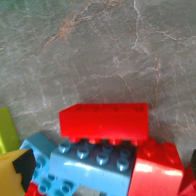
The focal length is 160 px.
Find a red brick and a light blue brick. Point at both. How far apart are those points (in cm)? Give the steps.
Red brick: at (104, 120), depth ≈ 10.8 cm
Light blue brick: at (94, 164), depth ≈ 11.8 cm
Gap in the image plane ≈ 3.5 cm
Depth gap = 11.8 - 10.8 = 1.0 cm
Total distance = sqrt(gap in the image plane^2 + depth gap^2) = sqrt(3.5^2 + 1.0^2) = 3.6 cm
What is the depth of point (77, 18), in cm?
13.4
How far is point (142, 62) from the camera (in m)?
0.13
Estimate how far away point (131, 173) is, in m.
0.11
